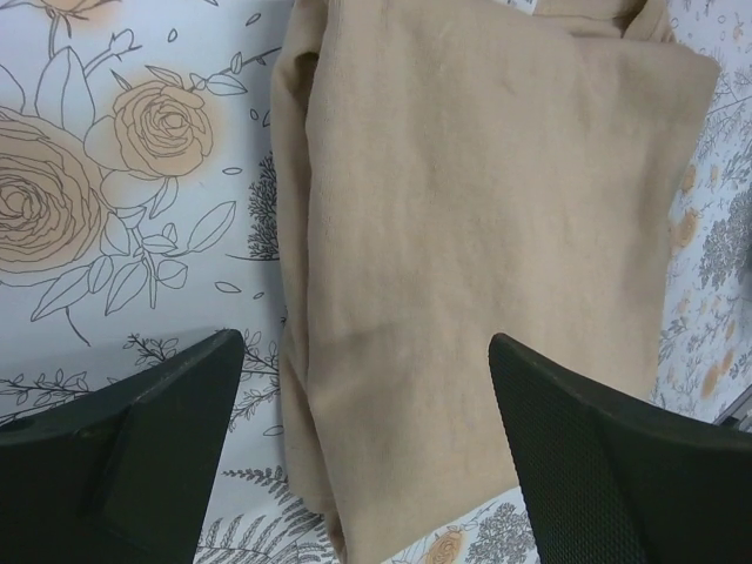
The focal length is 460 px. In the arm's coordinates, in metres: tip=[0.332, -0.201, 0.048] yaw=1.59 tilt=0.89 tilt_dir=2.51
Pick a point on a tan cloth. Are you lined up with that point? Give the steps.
Tan cloth: at (482, 158)
Spot straight below the gripper: (350, 336)
Error right in the picture: about 0.049 m
Error up in the picture: about 0.059 m
Picture right, in the arm's axes = (cos(yaw), sin(yaw)) = (cos(1.59), sin(1.59)) = (-0.019, 1.000)
Picture up, in the arm's axes = (-sin(yaw), cos(yaw)) = (-1.000, -0.019)
Move = error right * picture right + error up * picture up = 0.049 * (-0.019, 1.000) + 0.059 * (-1.000, -0.019) = (-0.060, 0.048) m
New position = tip + move = (0.332, -0.201) + (-0.060, 0.048) = (0.272, -0.153) m
Distance to move = sqrt((-0.060)^2 + 0.048^2) = 0.077 m
Lined up (within 0.02 m)? 0.077 >= 0.02, so no
